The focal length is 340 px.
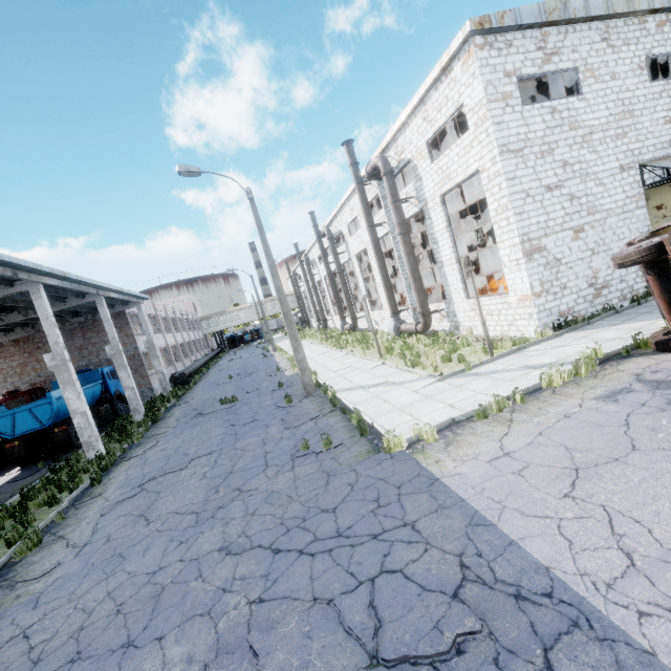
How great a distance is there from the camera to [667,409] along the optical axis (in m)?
6.04

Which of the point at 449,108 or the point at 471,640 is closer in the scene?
the point at 471,640

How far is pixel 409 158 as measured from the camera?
56.9 feet

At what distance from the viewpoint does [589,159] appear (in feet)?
42.9

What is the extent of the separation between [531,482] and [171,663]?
5.38 metres

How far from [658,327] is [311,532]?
1174 cm

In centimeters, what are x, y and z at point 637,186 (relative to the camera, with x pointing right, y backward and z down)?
(1235, -1370, -610)

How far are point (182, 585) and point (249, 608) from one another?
4.90 ft

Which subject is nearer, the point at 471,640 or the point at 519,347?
the point at 471,640

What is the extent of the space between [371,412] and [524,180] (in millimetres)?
10213

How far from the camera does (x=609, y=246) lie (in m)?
13.4

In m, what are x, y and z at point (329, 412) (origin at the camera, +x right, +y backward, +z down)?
(-0.20, -11.37, 2.61)

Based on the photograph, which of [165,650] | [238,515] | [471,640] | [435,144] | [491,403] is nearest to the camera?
[471,640]

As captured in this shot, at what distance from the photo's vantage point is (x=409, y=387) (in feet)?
37.7

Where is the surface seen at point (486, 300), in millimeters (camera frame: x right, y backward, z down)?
(6788, -15031, -1574)

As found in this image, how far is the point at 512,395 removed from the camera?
26.5ft

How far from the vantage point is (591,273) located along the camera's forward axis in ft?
43.5

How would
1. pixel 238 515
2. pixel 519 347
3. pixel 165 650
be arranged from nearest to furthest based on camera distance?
pixel 165 650 < pixel 238 515 < pixel 519 347

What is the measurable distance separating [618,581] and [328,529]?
3.71 meters

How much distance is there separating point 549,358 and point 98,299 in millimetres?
22704

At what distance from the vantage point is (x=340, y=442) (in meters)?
8.45

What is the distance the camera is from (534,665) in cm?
295

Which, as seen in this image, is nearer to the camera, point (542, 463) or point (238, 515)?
point (542, 463)
